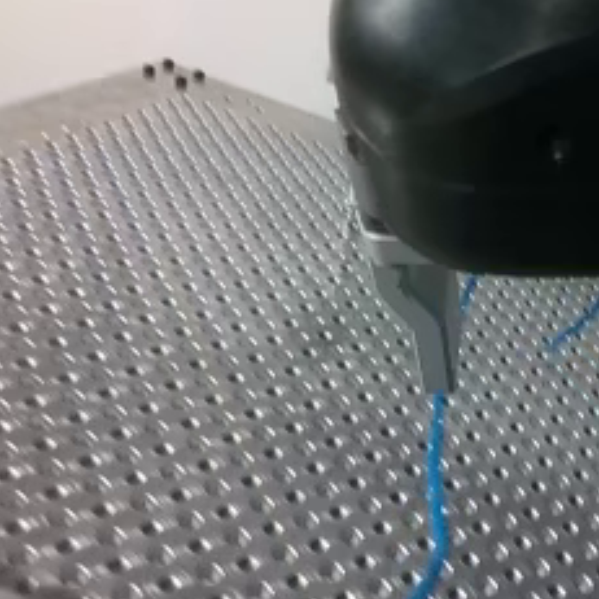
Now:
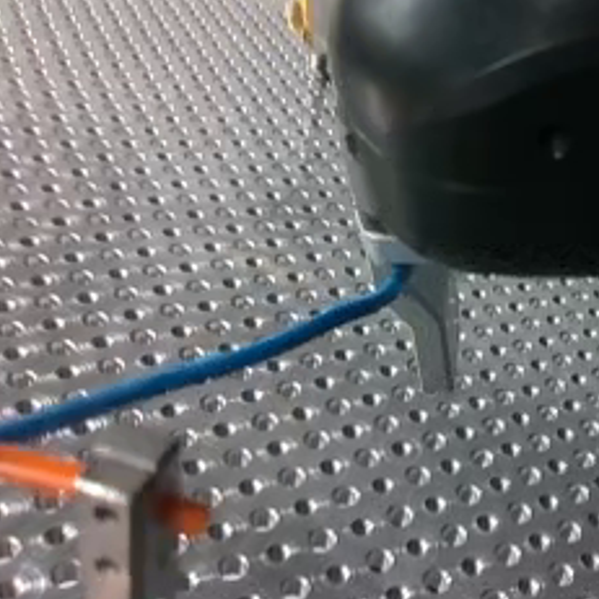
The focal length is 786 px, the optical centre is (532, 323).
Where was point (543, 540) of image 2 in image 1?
out of view
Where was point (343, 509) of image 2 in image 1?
out of view
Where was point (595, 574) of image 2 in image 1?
out of view
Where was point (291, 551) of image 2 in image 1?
out of view
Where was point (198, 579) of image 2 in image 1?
out of view
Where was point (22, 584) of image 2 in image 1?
out of view
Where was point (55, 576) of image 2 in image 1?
out of view
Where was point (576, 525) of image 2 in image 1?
out of view
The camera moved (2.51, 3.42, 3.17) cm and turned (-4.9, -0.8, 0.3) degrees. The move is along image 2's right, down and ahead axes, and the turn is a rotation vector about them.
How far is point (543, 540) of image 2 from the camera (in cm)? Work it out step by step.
Same point in image 1: out of view, so can't triangulate
Depth by eye ≈ 28.9 cm
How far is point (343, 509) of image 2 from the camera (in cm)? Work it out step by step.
Same point in image 1: out of view, so can't triangulate
Depth by eye ≈ 27.2 cm
